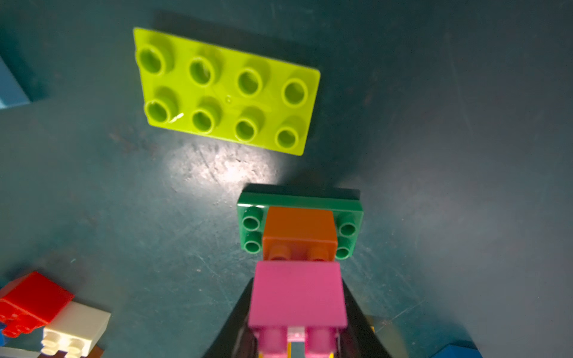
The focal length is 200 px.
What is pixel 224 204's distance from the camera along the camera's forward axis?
11.2cm

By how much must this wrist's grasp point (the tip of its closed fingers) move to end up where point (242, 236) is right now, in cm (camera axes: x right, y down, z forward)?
(-2.6, -2.0, 1.4)

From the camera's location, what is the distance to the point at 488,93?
0.082 m

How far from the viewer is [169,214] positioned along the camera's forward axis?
0.387ft

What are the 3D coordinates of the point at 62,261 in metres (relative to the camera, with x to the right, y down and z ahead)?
(-0.159, 0.055, 0.140)

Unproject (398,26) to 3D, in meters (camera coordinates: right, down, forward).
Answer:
(0.039, -0.050, 0.072)

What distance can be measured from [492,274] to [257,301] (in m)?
0.163

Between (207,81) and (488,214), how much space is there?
15.3 cm

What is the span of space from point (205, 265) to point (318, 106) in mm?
122

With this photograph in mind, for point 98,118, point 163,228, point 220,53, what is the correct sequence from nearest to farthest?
point 220,53, point 98,118, point 163,228

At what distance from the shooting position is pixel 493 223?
4.48 inches

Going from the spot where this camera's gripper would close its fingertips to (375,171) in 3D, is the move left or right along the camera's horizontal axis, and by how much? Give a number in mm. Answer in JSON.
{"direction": "right", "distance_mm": 42}

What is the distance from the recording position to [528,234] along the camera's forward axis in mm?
117

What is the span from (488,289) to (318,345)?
0.153 metres

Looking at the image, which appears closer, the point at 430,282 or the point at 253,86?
the point at 253,86

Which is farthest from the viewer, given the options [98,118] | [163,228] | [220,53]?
[163,228]

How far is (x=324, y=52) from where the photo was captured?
76 millimetres

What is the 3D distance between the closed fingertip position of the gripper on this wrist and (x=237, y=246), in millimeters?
49

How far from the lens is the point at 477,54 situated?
0.076 m

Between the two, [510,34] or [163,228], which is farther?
[163,228]

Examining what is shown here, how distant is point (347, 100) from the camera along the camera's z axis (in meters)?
0.084

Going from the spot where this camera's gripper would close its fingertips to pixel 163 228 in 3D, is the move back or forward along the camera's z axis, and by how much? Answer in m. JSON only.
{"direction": "forward", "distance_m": 0.028}

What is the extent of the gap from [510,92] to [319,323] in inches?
4.40

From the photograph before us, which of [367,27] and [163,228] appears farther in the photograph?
[163,228]

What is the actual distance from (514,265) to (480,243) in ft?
0.116

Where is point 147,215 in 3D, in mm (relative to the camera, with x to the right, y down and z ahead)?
(-84, 21, 118)

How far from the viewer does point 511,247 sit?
122 mm
